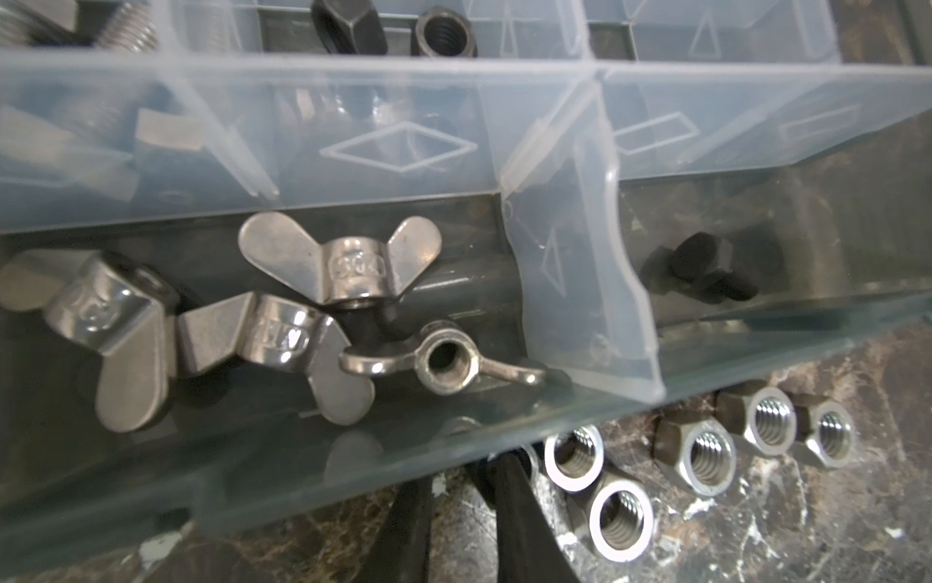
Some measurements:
If this photo were mirrored left to right, would the silver nut at pixel column 697, row 436 end up on the right half? No
Suppose the silver nut at pixel column 697, row 436 gets bumped rightward in the photo. Does that move it toward the centre? No
